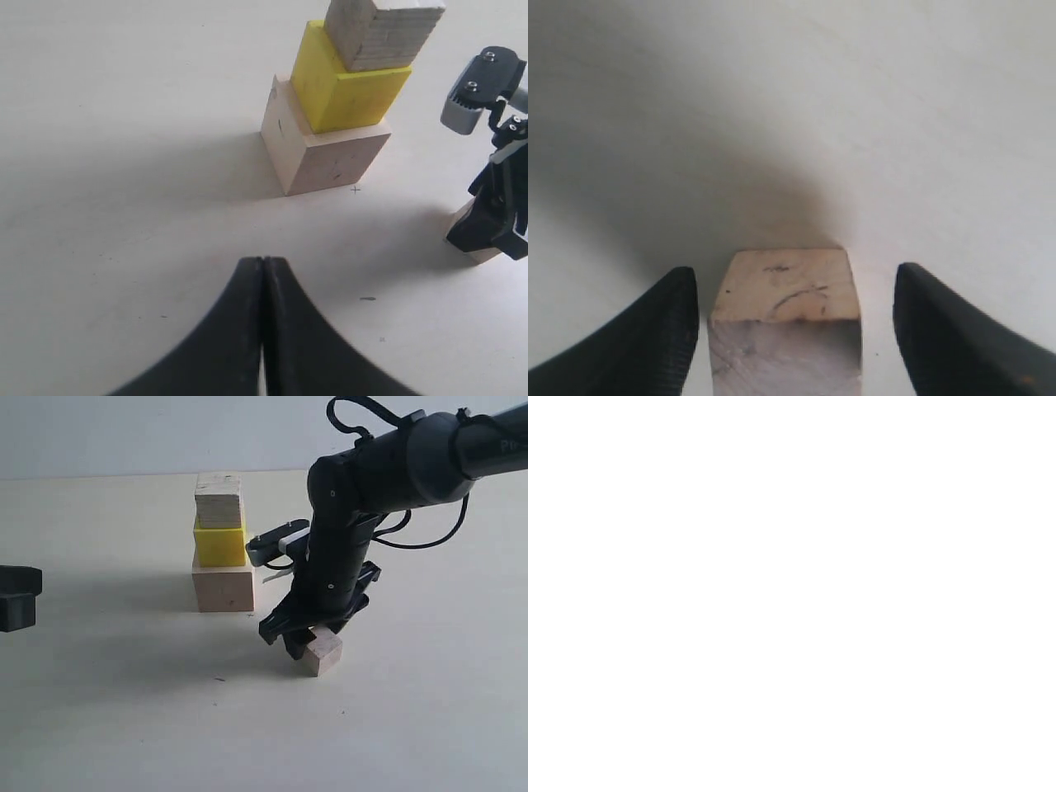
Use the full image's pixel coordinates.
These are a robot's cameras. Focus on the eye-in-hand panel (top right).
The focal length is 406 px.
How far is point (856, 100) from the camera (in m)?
0.13
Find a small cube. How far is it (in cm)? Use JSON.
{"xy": [786, 310], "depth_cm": 10.6}
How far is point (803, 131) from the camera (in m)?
0.13
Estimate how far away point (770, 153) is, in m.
0.13
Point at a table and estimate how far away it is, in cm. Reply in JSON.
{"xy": [899, 124], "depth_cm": 12.8}
